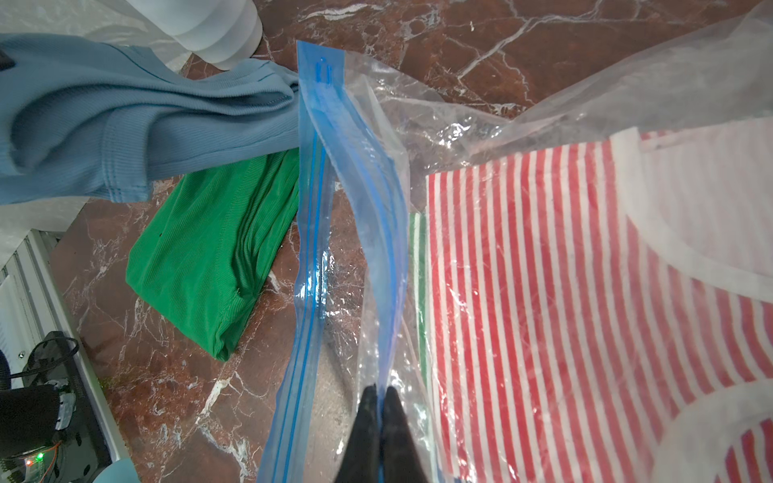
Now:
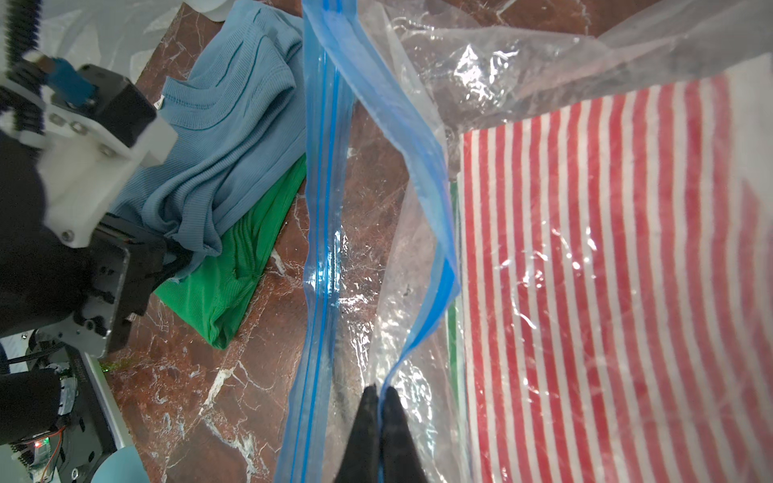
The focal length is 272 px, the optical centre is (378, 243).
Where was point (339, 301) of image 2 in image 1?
[326, 314]
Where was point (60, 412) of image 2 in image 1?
[58, 427]
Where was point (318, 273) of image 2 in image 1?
[307, 289]
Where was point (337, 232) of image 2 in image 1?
[325, 253]
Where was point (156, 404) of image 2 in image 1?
[154, 416]
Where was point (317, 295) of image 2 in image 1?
[305, 309]
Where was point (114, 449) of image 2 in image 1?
[109, 462]
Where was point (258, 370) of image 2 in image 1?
[253, 379]
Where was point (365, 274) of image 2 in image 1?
[349, 290]
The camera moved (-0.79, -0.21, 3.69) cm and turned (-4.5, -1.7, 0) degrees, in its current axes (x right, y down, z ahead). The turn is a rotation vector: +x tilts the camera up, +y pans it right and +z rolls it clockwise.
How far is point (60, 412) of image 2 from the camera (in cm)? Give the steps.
Same point in image 1: (58, 427)
Lens distortion: small, but non-square pixels can throw off triangulation
Estimated depth ~ 29.3 cm
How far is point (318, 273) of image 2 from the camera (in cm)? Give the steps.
Same point in image 1: (307, 289)
Lens distortion: small
Corrected for the turn = (307, 289) rotated by (4.5, 1.7, 0) degrees = (316, 267)
Shift in y = 267 - 273 = -6 px, too small to triangulate
Estimated depth ~ 23.0 cm
